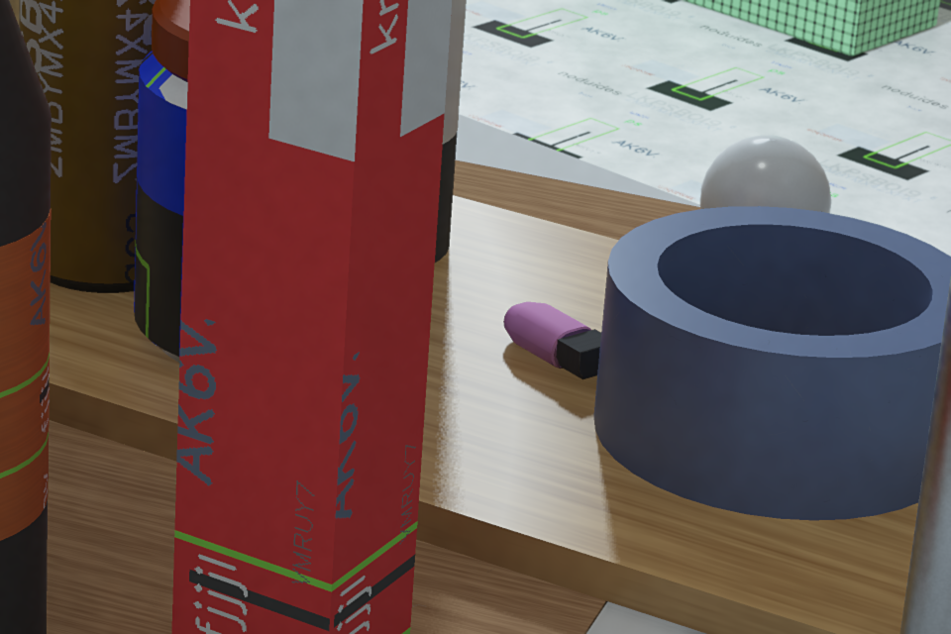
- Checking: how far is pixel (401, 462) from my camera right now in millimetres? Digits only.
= 714
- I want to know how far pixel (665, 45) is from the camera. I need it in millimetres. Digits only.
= 3478
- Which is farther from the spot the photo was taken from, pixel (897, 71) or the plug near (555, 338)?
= pixel (897, 71)
